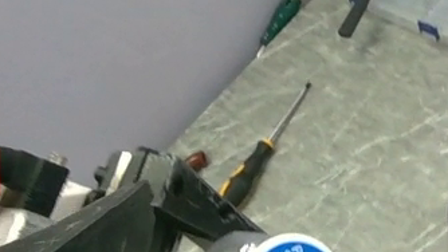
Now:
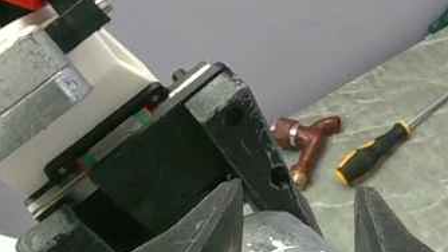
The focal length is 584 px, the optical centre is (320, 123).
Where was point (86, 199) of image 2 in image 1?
moved
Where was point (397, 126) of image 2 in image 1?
[260, 144]
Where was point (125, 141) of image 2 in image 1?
moved
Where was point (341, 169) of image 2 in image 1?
hidden
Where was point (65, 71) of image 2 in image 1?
moved
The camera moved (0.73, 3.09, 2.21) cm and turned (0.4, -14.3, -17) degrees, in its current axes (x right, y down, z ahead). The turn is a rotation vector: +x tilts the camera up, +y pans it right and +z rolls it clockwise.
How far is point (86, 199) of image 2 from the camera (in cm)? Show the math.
Same point in image 1: it moved, so can't triangulate
Estimated depth ≈ 20.2 cm
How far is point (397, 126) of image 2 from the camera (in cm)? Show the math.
Same point in image 1: (260, 144)
Lens distortion: small
Without the rotation = (260, 144) rotated by (-0.4, 14.3, 17) degrees = (400, 151)
Shift in y = 151 − 126 = 25 px
Pixels from centre = 151 − 123 = 28 px
Depth = (focal length × move down − pixels from centre × move ahead) ÷ shift = (584 × 3.09 − 28 × 2.21) ÷ 25 = (1804.56 − 61.88) ÷ 25 = 1742.68 ÷ 25 = 69.7 cm
